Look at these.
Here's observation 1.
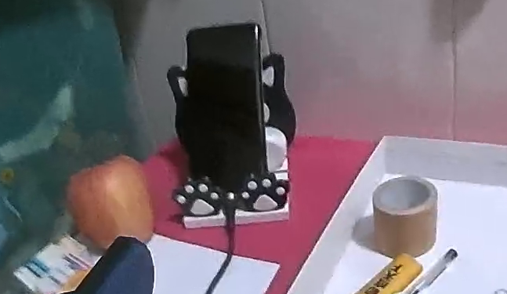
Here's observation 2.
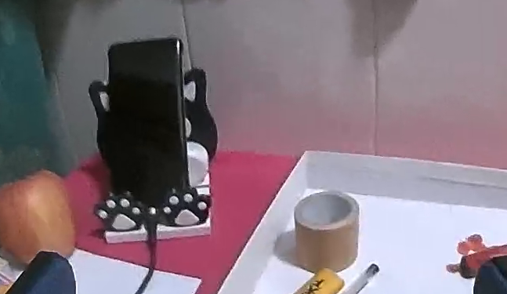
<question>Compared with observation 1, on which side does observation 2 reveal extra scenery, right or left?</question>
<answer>right</answer>
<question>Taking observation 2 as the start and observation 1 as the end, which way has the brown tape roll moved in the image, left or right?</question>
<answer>right</answer>
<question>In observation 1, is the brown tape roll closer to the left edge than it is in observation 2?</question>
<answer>no</answer>
